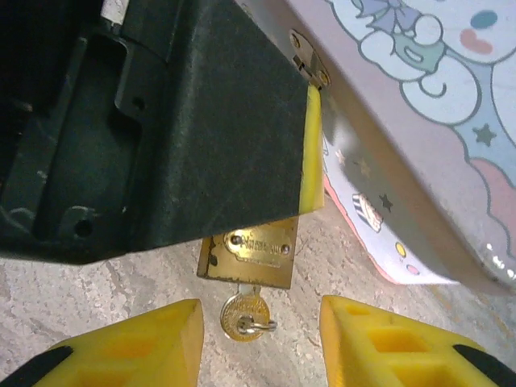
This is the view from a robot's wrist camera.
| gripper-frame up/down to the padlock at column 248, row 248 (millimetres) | 18 up |
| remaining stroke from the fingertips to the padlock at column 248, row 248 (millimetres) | 8 |
